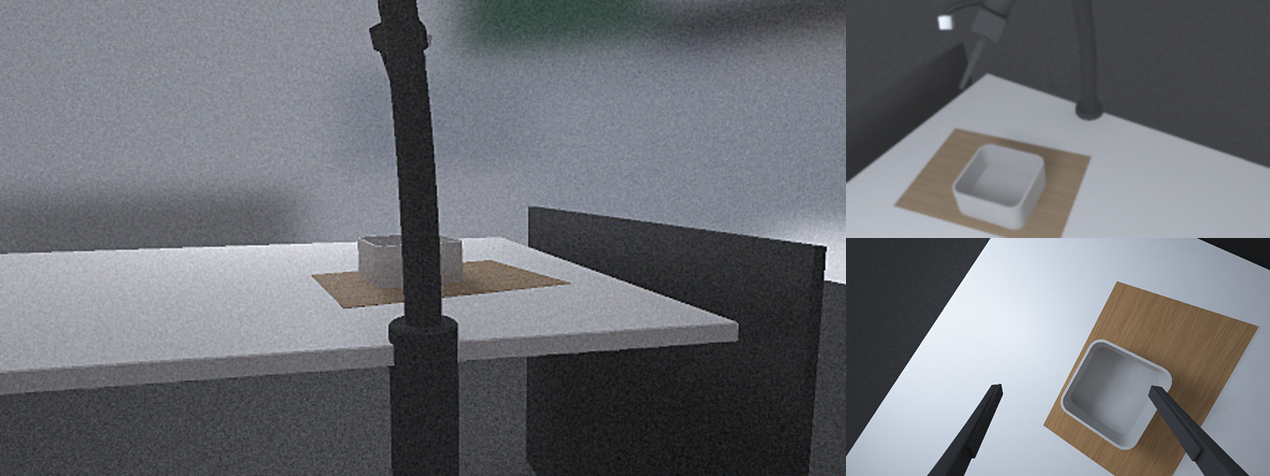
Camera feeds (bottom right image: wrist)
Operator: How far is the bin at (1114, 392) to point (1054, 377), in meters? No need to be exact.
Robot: 0.17 meters
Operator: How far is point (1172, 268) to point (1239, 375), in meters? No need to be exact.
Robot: 0.28 meters
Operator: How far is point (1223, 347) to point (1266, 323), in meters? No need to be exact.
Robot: 0.09 meters
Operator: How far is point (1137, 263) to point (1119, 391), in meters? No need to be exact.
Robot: 0.34 meters
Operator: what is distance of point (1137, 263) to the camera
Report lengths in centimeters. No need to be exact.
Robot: 45 centimeters
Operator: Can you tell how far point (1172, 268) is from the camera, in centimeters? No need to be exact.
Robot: 43 centimeters
